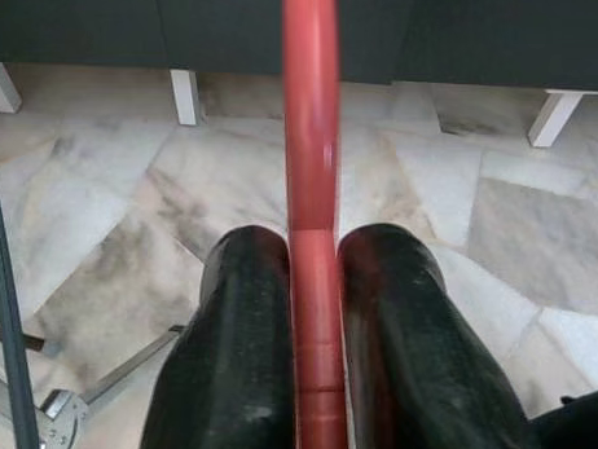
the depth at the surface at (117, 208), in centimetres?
95.4 cm

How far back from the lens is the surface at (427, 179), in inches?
40.3 in

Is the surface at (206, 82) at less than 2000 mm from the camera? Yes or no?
yes

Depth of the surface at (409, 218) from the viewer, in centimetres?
97.5 cm

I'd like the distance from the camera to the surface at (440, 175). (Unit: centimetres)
103.2 cm

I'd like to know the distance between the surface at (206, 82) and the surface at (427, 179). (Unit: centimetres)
51.3 cm

